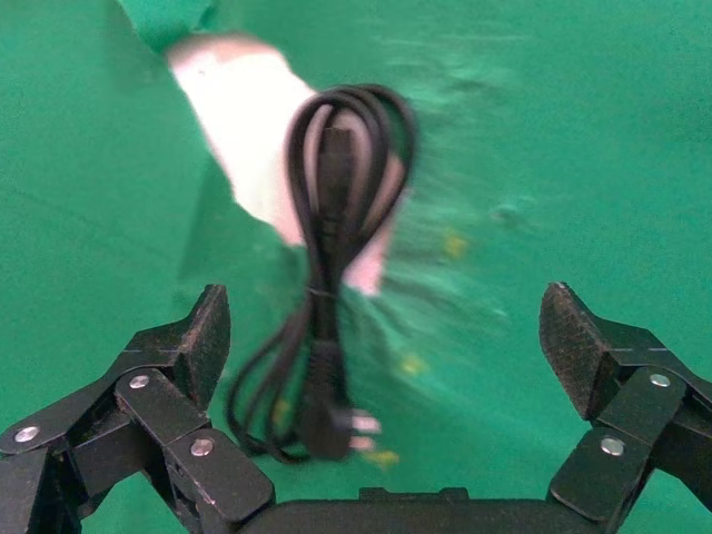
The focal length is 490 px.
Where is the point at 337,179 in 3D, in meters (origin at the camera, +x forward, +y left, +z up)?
(0.234, 0.009, 0.042)

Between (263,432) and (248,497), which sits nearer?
(248,497)

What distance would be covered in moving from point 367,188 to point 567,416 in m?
0.143

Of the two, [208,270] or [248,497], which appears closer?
[248,497]

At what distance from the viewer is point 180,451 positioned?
8.4 centimetres

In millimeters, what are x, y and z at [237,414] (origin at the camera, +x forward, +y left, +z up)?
(252, 62, -77)

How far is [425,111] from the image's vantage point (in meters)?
0.242

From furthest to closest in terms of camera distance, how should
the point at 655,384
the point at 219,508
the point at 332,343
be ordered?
the point at 332,343 → the point at 655,384 → the point at 219,508

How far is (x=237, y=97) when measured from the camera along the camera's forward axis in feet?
0.859

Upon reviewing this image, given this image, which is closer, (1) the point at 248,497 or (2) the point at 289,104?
(1) the point at 248,497

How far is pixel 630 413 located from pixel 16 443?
11.4 centimetres

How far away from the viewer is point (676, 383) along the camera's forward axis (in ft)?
0.331

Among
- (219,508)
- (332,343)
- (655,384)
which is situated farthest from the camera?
(332,343)

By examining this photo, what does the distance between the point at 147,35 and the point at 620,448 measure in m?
0.292

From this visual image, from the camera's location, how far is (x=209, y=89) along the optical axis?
26.4 cm

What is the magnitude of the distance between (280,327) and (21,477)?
0.570ft

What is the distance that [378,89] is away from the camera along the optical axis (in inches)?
9.50

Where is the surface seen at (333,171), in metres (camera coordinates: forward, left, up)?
(0.234, 0.011, 0.046)

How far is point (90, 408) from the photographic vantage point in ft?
0.322

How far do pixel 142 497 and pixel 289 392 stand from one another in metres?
0.100

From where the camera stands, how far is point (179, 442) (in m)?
0.085

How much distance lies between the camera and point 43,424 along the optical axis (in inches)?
3.65

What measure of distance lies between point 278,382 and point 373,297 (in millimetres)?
63
